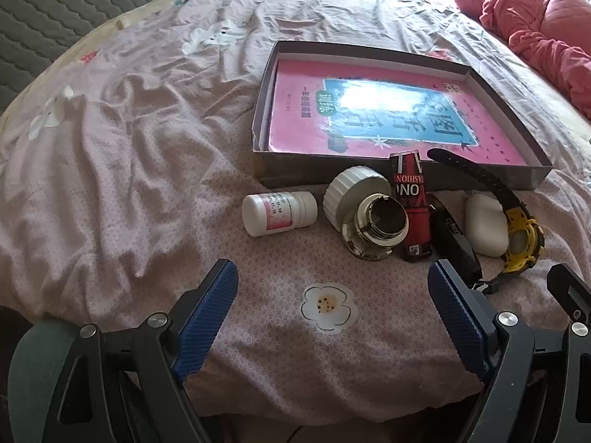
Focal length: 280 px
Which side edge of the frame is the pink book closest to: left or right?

right

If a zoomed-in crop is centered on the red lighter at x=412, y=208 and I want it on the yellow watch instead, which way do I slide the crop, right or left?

right

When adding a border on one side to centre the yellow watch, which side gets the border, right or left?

right

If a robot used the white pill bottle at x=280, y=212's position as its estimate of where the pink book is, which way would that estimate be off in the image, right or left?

left

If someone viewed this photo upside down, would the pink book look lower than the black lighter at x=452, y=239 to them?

yes

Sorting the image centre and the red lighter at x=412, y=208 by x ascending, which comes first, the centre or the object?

the centre

